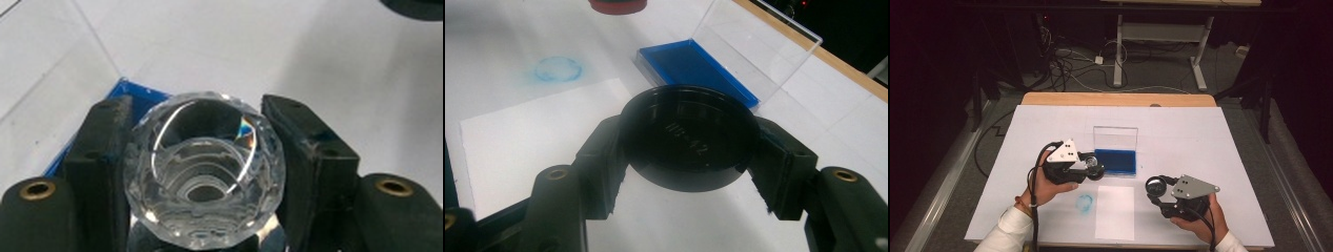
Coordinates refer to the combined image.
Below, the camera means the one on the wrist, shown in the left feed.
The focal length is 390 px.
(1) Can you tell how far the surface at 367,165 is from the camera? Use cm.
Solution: 25.6 cm
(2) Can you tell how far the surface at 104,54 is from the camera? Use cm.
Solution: 32.3 cm
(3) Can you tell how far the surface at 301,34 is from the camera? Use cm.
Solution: 34.3 cm
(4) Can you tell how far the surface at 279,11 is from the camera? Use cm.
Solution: 36.4 cm
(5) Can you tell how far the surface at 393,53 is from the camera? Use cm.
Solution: 32.8 cm
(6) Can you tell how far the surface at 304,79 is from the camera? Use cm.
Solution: 30.7 cm
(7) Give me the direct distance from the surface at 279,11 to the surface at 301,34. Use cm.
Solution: 3.7 cm
